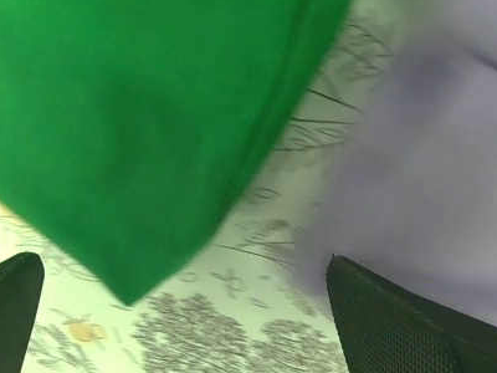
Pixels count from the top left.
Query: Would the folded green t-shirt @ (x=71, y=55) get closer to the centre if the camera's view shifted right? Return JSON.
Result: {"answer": "no"}
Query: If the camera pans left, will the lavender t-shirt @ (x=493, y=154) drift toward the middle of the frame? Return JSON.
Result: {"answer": "no"}
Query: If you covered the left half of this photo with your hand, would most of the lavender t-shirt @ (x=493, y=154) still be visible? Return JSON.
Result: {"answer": "yes"}
